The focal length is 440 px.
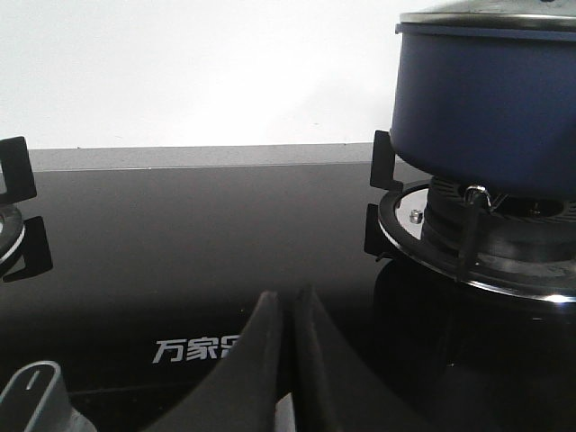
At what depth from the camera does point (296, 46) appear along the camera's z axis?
521 millimetres

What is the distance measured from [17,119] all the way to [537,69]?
52.6 cm

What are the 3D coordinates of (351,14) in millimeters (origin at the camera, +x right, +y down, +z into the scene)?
(73, -212, 516)

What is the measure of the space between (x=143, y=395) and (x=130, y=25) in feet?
1.367

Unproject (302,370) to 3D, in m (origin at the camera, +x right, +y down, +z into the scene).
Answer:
(0.003, 0.031, 0.079)

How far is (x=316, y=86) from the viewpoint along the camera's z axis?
1.781 feet

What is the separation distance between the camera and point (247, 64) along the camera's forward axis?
521mm

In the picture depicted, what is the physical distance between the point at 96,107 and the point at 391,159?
350 mm

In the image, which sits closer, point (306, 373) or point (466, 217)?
point (306, 373)

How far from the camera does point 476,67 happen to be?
0.226 metres

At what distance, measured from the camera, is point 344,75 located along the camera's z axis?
54.1 centimetres

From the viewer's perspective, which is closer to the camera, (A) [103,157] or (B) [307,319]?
(B) [307,319]

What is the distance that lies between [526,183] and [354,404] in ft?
0.683

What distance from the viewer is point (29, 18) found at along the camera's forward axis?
1.553 ft

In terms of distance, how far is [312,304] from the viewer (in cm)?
9.6

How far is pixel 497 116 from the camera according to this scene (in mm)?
227

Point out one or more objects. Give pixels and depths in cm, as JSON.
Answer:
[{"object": "metal-rimmed lid", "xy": [491, 18], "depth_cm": 21.2}]

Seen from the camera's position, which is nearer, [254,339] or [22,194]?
[254,339]
